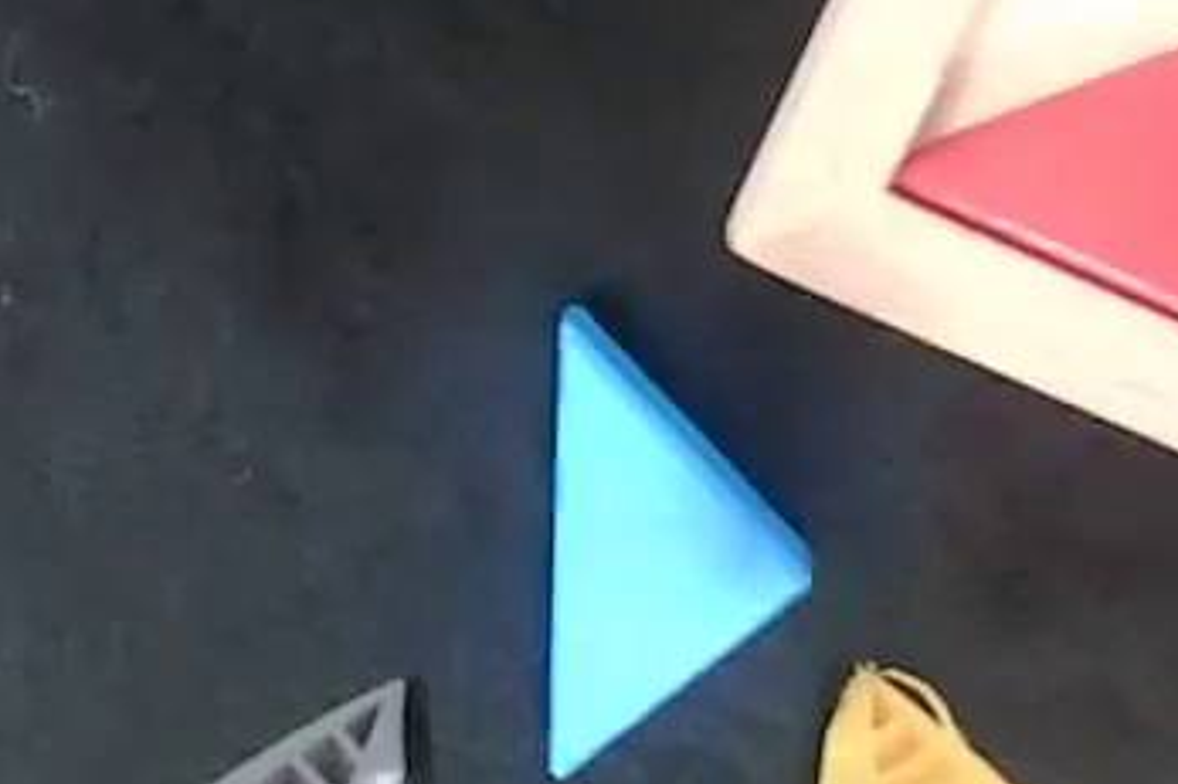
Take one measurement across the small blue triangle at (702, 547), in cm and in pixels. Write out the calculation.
Physical size: about 2.4 cm
Edges: (556, 544), (807, 550)
Apparent size = sqrt((807 - 556)^2 + (550 - 544)^2) = 251 px
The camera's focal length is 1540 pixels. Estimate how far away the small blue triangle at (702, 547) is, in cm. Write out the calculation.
Distance = focal length * physical size / apparent size = 1540 * 2.4 / 251 = 14.7 cm
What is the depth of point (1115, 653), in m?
0.148
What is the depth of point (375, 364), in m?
0.147
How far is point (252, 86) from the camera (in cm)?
13.8
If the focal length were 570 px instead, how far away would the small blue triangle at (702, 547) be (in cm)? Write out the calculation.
Distance = focal length * physical size / apparent size = 570 * 2.4 / 251 = 5.5 cm
